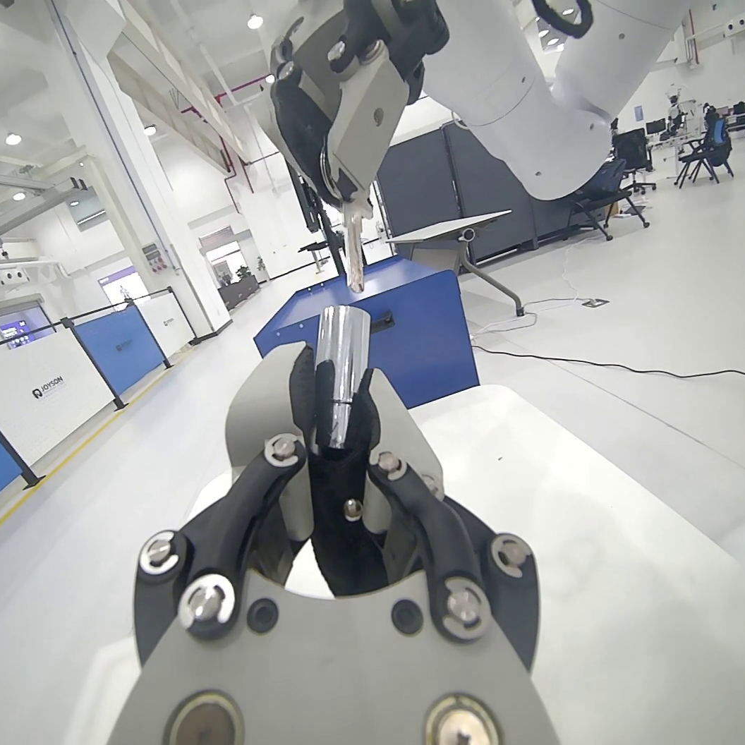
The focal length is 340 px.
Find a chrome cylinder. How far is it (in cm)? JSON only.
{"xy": [345, 326], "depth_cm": 12.5}
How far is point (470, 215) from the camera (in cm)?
373.0
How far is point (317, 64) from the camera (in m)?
0.127
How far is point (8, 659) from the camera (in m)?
1.136
